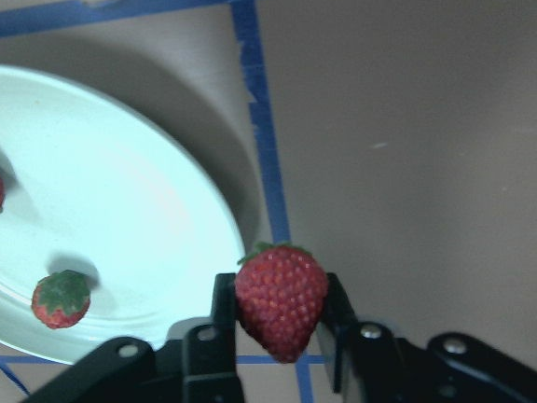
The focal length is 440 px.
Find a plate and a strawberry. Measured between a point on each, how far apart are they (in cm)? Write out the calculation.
Plate: pixel (109, 202), depth ≈ 22.1 cm
Strawberry: pixel (281, 284), depth ≈ 13.0 cm
Difference in the image plane ≈ 8.3 cm
Depth difference = 22.1 − 13.0 = 9.1 cm
Distance = √(difference in the image plane² + depth difference²) = √(8.3² + 9.1²) = 12.3 cm
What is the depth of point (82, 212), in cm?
22.7
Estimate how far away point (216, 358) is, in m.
0.100
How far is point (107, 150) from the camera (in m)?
0.199
